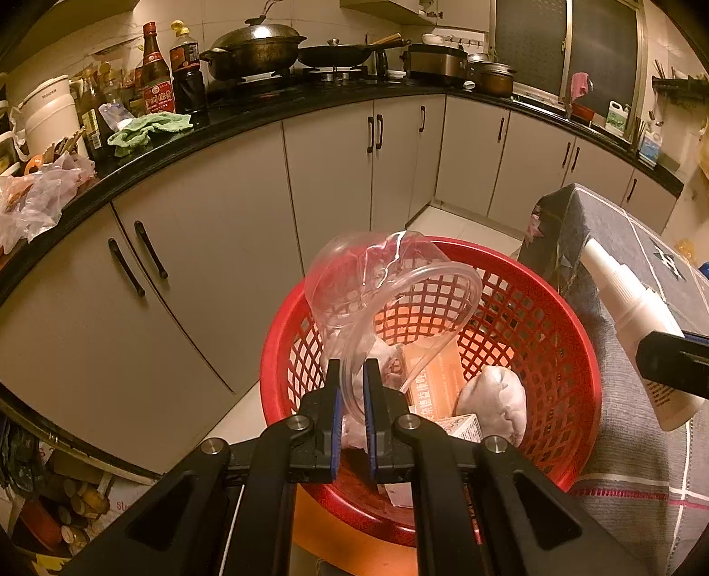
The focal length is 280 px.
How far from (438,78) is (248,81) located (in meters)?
1.02

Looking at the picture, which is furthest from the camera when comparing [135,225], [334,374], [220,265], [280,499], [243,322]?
[243,322]

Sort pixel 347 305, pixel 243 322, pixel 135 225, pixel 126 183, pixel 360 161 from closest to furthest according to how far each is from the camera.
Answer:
pixel 347 305, pixel 126 183, pixel 135 225, pixel 243 322, pixel 360 161

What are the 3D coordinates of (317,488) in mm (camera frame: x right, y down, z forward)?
(-15, 81, 91)

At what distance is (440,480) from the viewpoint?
53 millimetres

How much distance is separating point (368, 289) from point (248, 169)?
1.694 feet

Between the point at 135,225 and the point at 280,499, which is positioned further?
the point at 135,225

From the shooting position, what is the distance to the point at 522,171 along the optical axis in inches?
47.61

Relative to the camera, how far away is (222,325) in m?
0.63

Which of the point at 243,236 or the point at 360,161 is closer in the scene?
the point at 243,236

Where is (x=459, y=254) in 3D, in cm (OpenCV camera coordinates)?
(8.4, -2.7, 21.3)

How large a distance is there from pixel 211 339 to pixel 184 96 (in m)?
0.62

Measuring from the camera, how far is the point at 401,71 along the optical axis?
125.9 centimetres

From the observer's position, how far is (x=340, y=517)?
84 millimetres

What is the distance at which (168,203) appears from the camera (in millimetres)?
395

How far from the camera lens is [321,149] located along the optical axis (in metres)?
0.68

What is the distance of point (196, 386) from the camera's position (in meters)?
0.61

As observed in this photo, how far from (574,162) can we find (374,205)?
109.7cm

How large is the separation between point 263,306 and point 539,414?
0.71 m

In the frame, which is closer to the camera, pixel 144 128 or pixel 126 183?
pixel 126 183

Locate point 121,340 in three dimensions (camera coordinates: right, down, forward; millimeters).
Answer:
(-450, 98, 390)

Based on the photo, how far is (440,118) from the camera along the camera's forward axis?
125.0cm

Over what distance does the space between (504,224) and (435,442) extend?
1713 mm
